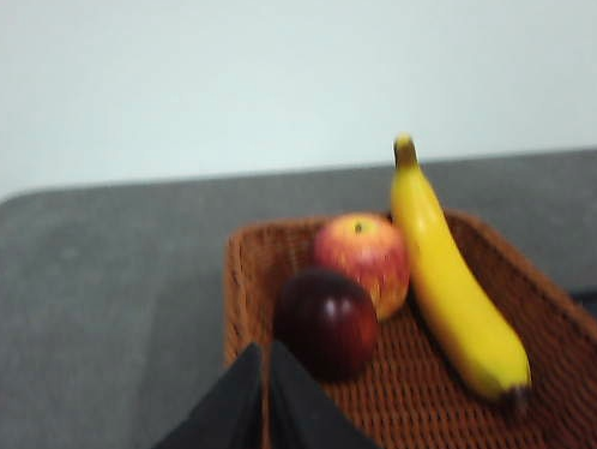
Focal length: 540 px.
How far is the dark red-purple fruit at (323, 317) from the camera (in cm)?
31.9
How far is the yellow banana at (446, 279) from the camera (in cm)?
35.1
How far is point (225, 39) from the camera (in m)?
0.648
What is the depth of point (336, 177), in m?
0.708
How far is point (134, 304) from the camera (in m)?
0.443
